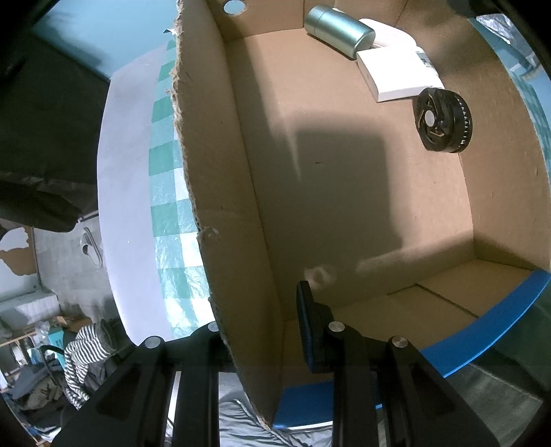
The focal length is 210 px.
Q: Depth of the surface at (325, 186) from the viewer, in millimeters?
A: About 160 mm from the camera.
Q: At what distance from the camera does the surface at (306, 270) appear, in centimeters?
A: Depth: 16.3 cm.
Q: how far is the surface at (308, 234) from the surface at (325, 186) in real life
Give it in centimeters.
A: My estimate is 4.0 cm.
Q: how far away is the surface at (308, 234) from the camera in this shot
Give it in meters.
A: The surface at (308, 234) sits about 0.162 m away.
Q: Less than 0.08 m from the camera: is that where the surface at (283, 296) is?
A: no
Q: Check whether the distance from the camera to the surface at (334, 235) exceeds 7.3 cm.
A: yes
